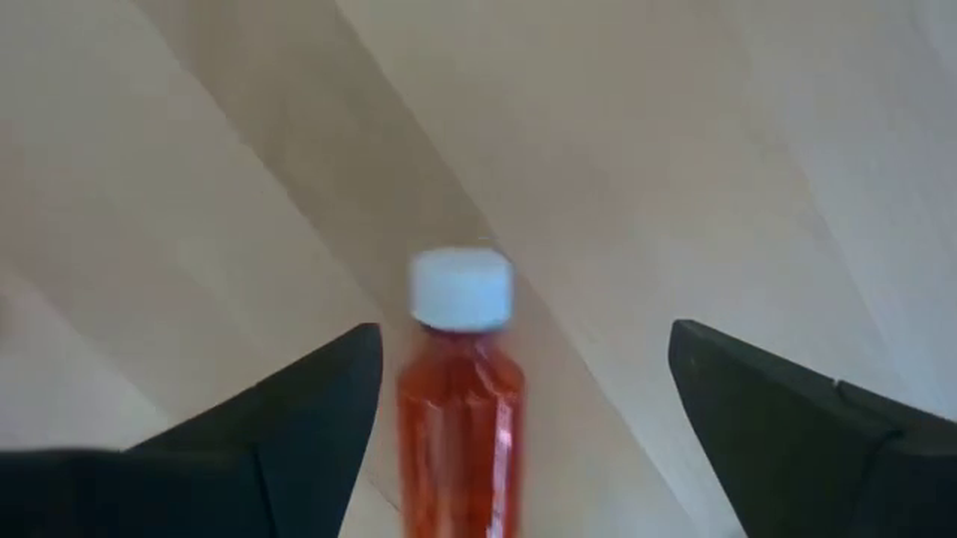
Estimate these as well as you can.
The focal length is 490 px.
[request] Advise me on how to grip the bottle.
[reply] Grip its body gently, keeping it upright.
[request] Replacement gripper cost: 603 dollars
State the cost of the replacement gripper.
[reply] 603 dollars.
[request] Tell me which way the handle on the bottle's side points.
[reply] The bottle has no visible handle.
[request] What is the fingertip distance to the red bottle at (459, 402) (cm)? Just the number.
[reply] 3.7
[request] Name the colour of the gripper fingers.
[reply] Black.
